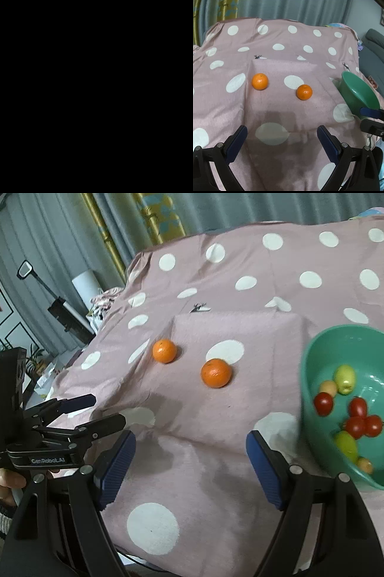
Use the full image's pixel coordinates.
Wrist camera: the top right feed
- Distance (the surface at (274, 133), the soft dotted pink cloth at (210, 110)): 0.17m.
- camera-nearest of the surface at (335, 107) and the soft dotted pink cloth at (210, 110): The soft dotted pink cloth at (210, 110).
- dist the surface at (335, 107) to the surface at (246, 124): 0.23m.
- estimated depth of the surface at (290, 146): 0.13m.
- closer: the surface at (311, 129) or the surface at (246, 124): The surface at (246, 124).
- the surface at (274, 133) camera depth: 0.16m.
